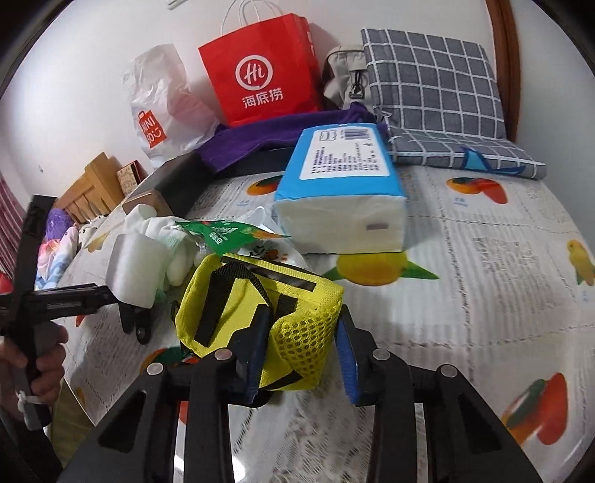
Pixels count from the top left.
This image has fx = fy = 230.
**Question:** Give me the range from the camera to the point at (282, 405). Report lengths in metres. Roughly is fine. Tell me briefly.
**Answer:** Roughly 0.11 meters from the viewpoint.

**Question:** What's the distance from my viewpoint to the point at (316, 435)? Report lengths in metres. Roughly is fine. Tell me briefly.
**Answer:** 0.09 meters, roughly.

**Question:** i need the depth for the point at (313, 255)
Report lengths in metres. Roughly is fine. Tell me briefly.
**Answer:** It's roughly 0.18 meters from the lens.

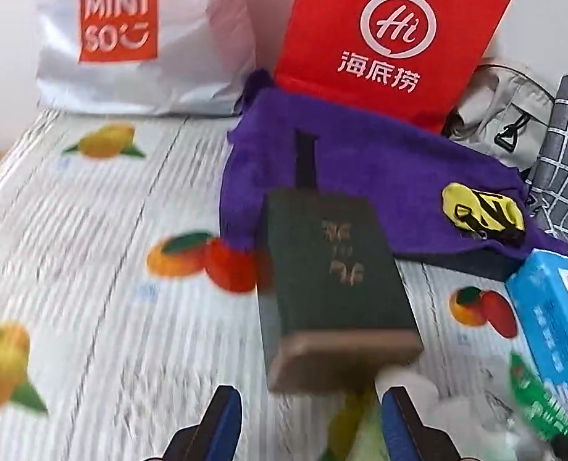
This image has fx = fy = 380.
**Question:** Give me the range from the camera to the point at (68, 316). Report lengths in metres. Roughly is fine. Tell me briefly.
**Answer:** Roughly 0.22 meters from the viewpoint.

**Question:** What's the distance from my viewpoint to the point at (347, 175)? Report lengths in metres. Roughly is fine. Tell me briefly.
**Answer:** 0.39 meters, roughly.

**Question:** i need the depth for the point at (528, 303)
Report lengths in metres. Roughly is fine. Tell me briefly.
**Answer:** It's roughly 0.30 meters from the lens.

